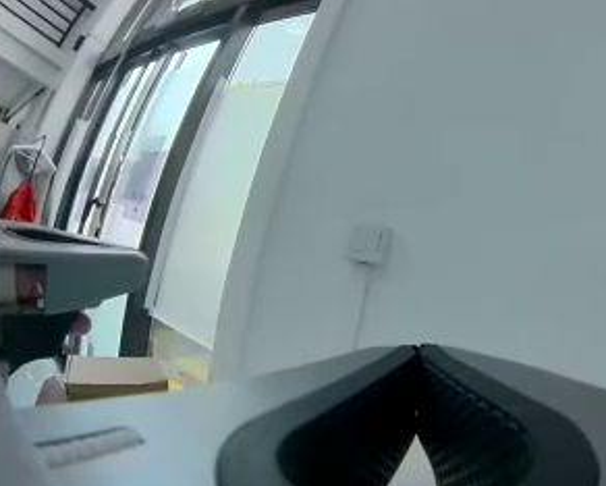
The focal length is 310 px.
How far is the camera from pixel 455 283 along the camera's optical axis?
55.6 centimetres

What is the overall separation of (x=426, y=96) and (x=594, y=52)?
0.43m

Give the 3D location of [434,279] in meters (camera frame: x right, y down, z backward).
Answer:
(0.251, 0.078, -0.582)

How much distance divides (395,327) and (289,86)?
73.3 cm

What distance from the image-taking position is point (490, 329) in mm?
504

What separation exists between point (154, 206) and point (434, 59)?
1561mm

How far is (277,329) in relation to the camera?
0.78 m

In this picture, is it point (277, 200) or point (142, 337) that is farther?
point (142, 337)

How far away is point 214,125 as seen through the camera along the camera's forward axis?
1.72 meters

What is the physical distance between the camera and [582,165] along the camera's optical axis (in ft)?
1.41

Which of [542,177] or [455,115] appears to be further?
[455,115]

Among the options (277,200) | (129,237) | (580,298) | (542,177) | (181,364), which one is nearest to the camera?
(580,298)

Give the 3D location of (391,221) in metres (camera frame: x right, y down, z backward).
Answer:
(0.185, -0.045, -0.657)

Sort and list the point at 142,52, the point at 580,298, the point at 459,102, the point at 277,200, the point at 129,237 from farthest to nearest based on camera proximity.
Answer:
the point at 142,52, the point at 129,237, the point at 277,200, the point at 459,102, the point at 580,298

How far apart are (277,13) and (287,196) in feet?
4.95

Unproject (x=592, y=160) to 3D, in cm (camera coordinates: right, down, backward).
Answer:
(54.5, -14.5, -41.5)

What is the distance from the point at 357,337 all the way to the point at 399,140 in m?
0.45

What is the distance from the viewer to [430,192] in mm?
613

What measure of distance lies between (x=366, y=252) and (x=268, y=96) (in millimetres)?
1178

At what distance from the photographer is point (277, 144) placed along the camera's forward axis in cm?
86.8

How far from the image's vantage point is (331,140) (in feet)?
2.59

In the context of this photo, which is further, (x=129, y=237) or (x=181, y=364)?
(x=129, y=237)

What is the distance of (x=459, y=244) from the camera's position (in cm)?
56.2
